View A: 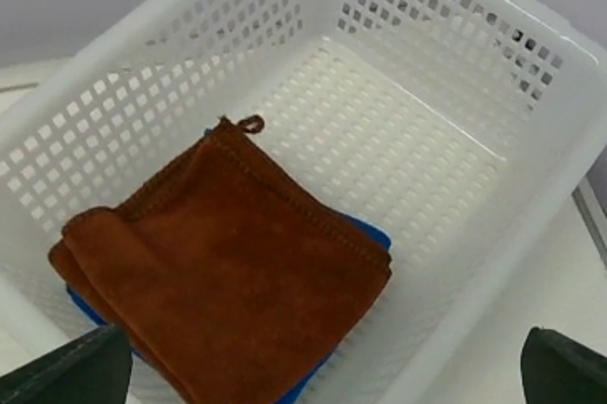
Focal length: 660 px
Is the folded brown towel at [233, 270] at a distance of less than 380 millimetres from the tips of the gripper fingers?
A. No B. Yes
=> B
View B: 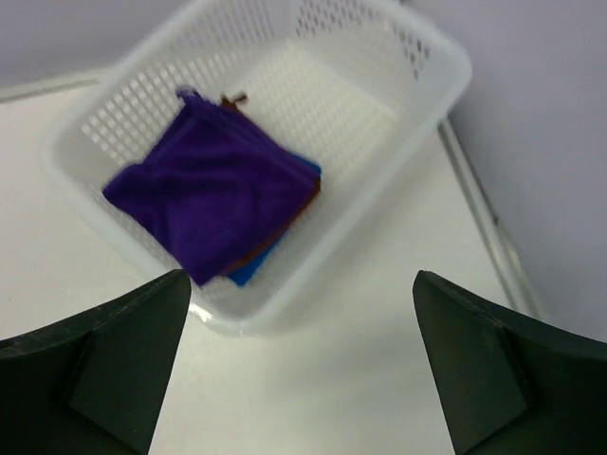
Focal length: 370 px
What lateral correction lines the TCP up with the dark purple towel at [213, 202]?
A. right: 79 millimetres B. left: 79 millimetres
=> B
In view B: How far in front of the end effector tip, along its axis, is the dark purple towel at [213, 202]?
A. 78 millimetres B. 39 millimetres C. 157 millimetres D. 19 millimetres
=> C
